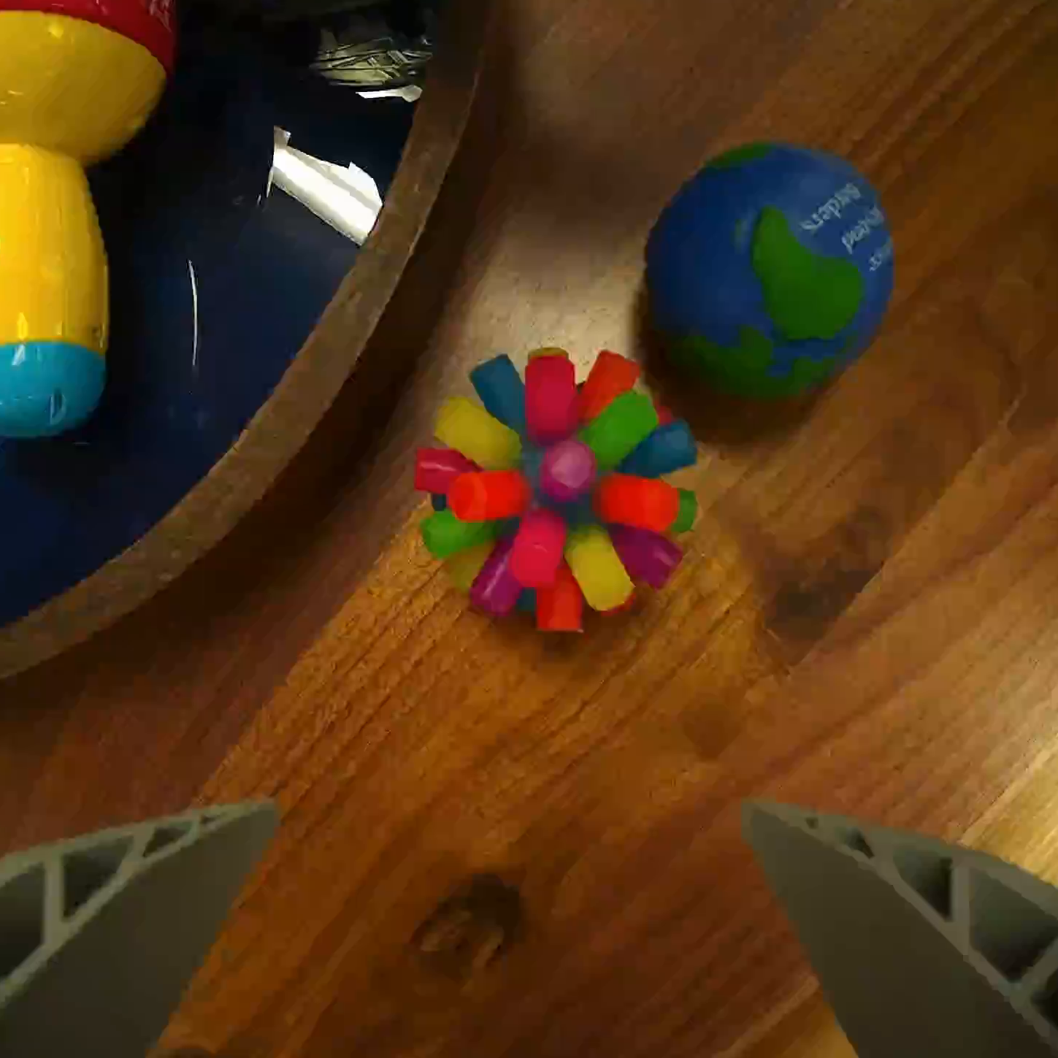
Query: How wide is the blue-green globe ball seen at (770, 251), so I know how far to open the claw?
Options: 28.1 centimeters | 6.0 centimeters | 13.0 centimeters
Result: 6.0 centimeters
